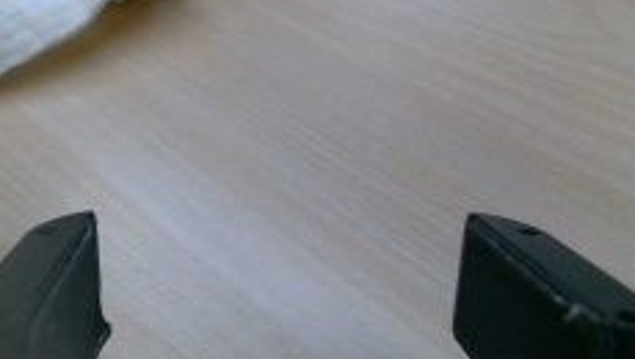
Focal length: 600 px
How much farther from the camera is pixel (296,205) than pixel (581,299), in cm? Tell me briefly.
Answer: With pixel (581,299) set to zero depth, pixel (296,205) sits at 8.0 centimeters.
Need the farther of pixel (53,357) and pixel (236,51) from the camera. Tell me briefly.
Answer: From the camera's viewpoint, the farther of pixel (53,357) and pixel (236,51) is pixel (236,51).
How far away does pixel (291,260) sit from the point where this was shot, in cm? Tell me briefly.
Answer: The camera sees pixel (291,260) at a depth of 14.5 centimeters.
I need to know: is pixel (451,274) nearer the camera than pixel (456,62) is?
Answer: yep
